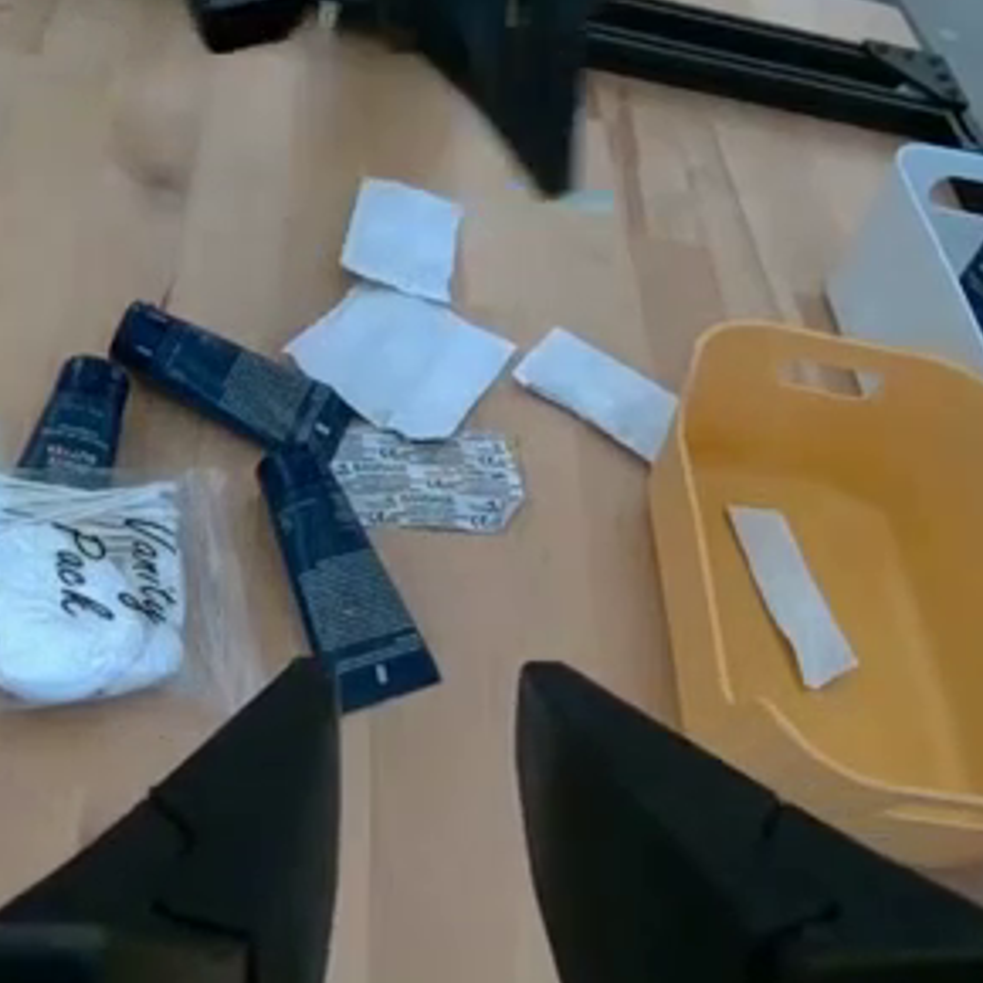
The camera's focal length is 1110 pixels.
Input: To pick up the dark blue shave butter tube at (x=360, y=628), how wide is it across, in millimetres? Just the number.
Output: 34
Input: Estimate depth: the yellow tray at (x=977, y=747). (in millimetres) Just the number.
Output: 426
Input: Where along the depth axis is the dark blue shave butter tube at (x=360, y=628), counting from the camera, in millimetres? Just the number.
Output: 403
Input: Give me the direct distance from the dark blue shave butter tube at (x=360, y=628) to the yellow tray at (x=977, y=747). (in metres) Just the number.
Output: 0.246
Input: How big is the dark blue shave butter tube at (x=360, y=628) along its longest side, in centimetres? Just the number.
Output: 10.3
